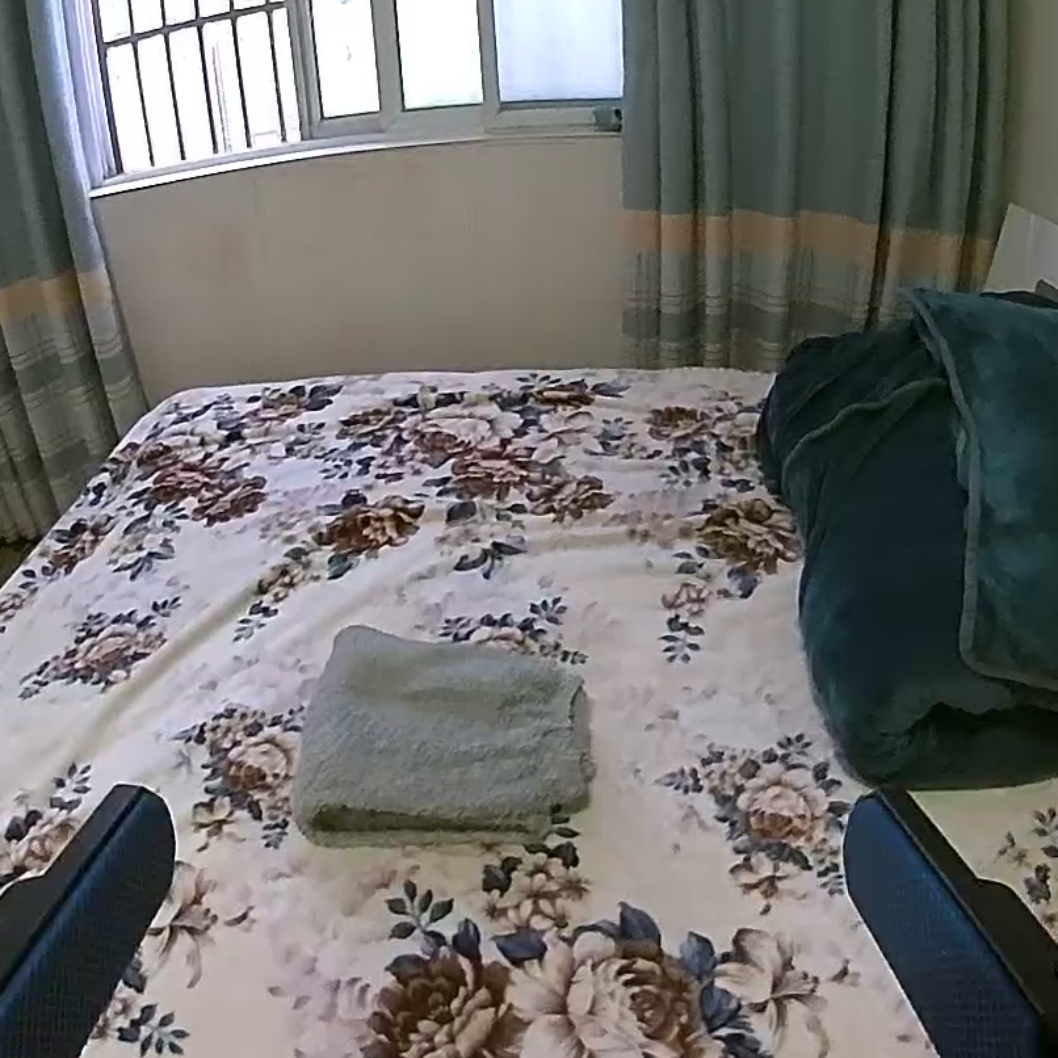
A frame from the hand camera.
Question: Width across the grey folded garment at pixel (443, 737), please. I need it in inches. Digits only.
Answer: 12.6

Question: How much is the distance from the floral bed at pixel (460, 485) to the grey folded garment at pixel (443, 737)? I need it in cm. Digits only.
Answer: 54.3

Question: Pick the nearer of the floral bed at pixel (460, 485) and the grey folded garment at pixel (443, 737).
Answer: grey folded garment

